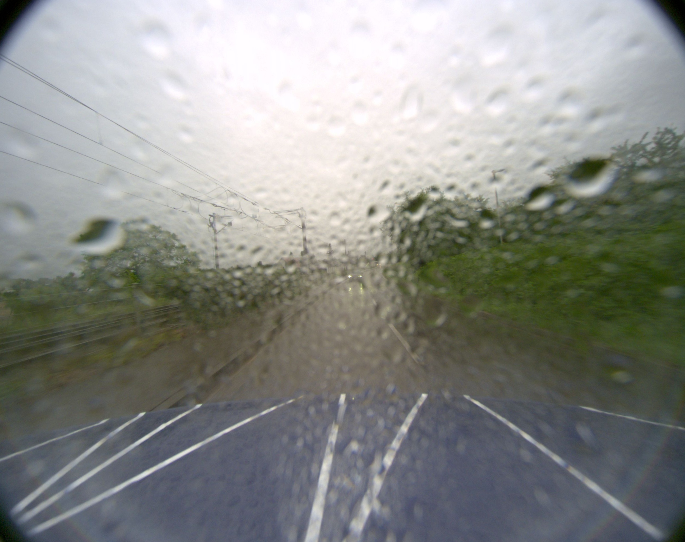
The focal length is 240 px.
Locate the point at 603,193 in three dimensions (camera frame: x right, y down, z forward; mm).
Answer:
(13892, -4261, 12890)

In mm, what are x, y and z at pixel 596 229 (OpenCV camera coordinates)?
(12514, -2181, 11933)

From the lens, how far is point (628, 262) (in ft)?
16.7

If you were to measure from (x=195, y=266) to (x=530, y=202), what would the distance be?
43.9 m

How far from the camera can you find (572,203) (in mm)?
12533

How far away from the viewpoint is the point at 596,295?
487 centimetres

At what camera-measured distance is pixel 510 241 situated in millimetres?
17650

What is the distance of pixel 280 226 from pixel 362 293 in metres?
10.0

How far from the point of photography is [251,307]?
29.3 ft

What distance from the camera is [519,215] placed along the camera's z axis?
16.7 metres

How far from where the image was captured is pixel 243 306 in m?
8.34

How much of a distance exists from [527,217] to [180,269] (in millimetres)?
40095

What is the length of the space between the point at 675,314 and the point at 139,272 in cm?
4781

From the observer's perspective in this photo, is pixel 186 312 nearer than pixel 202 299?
Yes

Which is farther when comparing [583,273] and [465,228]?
[465,228]

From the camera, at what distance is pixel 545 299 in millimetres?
6414

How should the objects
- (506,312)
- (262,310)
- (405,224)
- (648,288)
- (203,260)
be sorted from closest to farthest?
(648,288), (506,312), (262,310), (405,224), (203,260)

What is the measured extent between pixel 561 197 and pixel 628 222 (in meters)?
3.01

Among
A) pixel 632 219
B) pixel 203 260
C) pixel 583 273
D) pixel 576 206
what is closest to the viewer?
pixel 583 273

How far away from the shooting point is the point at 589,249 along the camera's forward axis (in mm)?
6206

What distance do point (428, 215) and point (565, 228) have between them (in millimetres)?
12051

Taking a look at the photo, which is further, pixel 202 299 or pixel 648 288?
pixel 202 299

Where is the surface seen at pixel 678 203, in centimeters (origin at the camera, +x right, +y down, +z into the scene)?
(1320, -277, 948)
